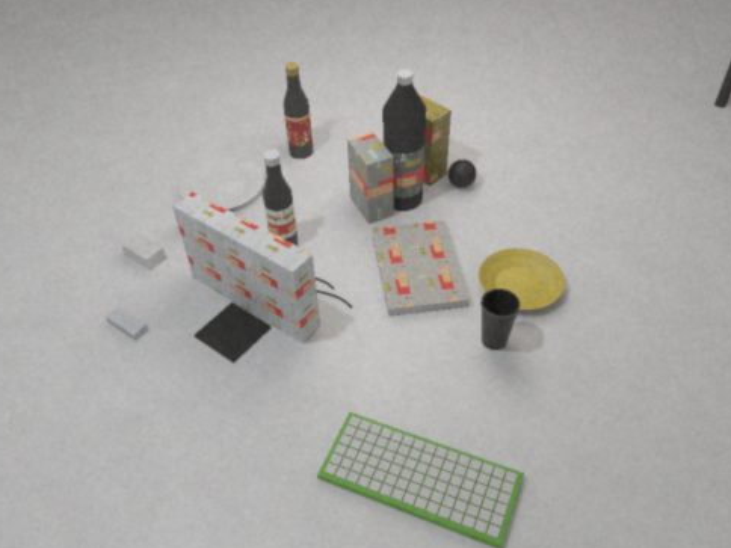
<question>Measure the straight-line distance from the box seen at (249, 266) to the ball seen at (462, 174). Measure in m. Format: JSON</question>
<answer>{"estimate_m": 0.56}</answer>
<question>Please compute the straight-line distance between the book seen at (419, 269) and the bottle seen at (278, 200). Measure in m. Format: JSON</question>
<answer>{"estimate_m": 0.31}</answer>
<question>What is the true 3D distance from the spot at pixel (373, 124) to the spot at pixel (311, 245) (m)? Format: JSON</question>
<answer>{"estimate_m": 0.45}</answer>
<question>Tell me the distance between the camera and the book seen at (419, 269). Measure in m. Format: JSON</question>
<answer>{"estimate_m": 1.43}</answer>
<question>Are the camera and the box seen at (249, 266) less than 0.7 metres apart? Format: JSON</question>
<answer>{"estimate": false}</answer>
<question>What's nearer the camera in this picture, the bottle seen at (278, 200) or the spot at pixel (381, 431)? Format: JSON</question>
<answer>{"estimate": "spot at pixel (381, 431)"}</answer>
